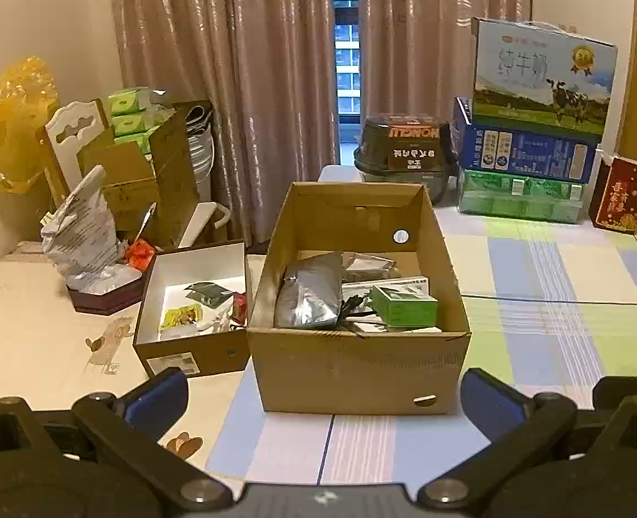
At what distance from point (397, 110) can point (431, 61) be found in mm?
267

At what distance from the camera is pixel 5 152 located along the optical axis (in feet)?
3.603

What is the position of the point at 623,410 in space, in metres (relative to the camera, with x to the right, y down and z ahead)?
(0.069, 0.034, 0.071)

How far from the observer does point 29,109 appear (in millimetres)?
1104

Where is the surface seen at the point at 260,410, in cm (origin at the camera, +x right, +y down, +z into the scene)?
(-6.7, 17.3, 45.5)

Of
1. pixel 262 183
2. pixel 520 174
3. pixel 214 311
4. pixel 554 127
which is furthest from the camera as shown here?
pixel 262 183

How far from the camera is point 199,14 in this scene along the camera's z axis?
150.1 cm

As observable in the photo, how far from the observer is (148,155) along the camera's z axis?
1.156 meters

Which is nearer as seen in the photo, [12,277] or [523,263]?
[523,263]

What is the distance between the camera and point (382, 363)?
0.389 m

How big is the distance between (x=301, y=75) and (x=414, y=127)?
1.099m

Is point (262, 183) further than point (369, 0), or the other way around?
point (262, 183)

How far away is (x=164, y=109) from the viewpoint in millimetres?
1404

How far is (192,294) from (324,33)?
1156 mm

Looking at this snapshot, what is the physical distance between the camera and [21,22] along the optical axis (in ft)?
3.694

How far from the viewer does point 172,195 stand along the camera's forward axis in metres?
1.333

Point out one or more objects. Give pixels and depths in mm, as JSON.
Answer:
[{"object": "open cardboard box", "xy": [355, 372], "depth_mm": 400}, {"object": "green box", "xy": [403, 304], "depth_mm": 453}, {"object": "yellow bag", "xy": [12, 122], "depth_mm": 1063}, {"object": "smaller white-lined box", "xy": [191, 353], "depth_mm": 804}, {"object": "crumpled bag", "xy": [80, 245], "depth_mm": 1055}, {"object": "grey foil pouch", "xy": [308, 294], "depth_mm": 532}]

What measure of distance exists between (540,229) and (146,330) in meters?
0.861
